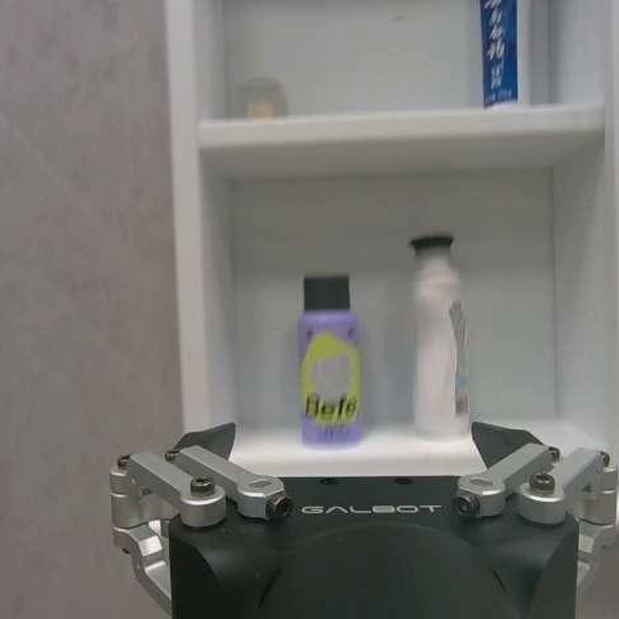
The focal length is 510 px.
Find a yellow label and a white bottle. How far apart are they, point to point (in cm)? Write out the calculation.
Yellow label: pixel (330, 368), depth ≈ 34.8 cm
White bottle: pixel (442, 387), depth ≈ 35.0 cm
Difference in the image plane ≈ 7.8 cm
Depth difference = 35.0 − 34.8 = 0.2 cm
Distance = √(difference in the image plane² + depth difference²) = √(7.8² + 0.2²) = 7.8 cm
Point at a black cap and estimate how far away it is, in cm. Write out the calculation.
Pixel: (324, 293)
Edge pixels: (304, 293), (348, 293)
Span in the image = 348 − 304 = 44 px
Actual span ≈ 3.1 cm
Distance from the camera = focal length × actual span ÷ span in the image = 510 × 3.1 ÷ 44 = 35.9 cm
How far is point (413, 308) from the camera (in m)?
0.408
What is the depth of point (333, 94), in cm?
40.1
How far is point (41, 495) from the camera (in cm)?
41.9
